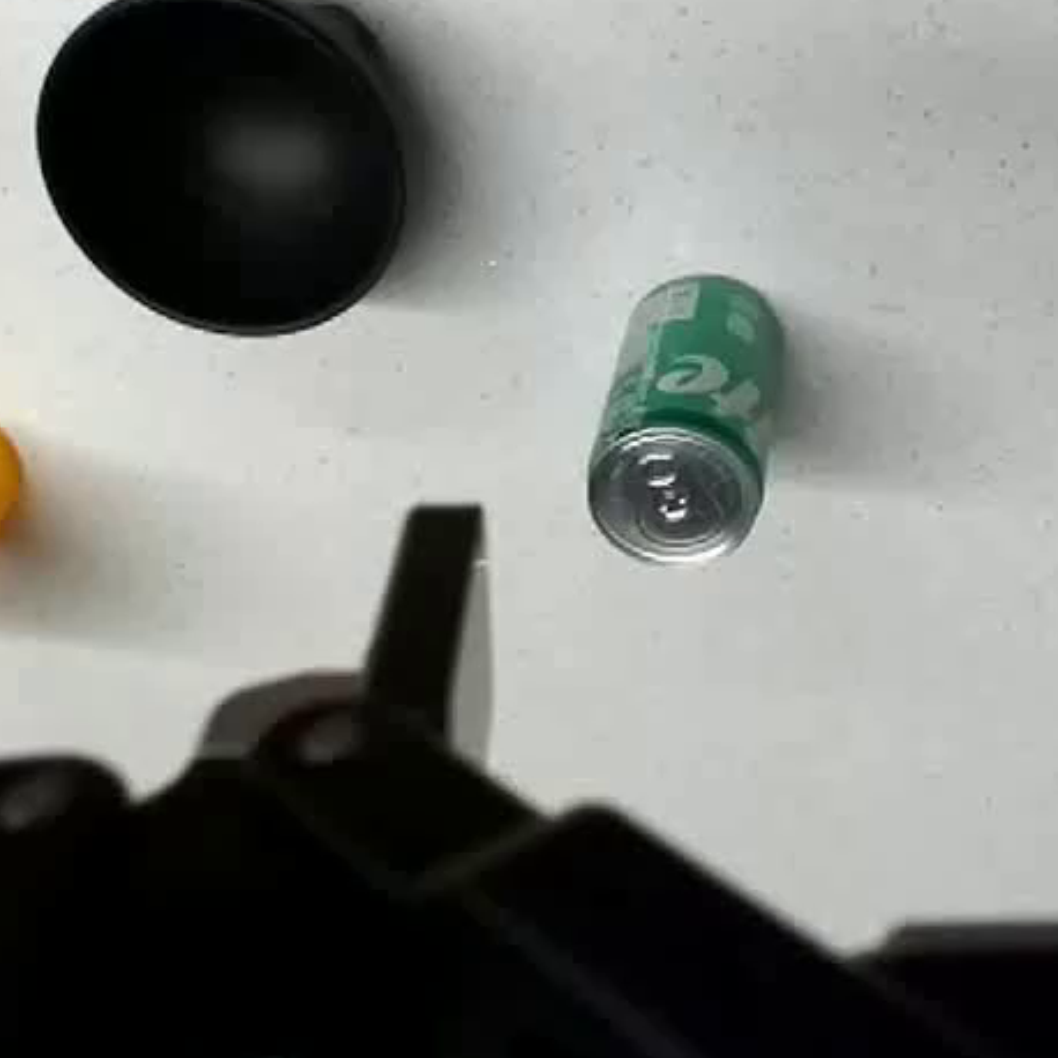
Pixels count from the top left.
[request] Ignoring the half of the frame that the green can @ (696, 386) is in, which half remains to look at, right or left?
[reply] left
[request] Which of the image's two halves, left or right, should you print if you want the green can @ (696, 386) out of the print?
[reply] left
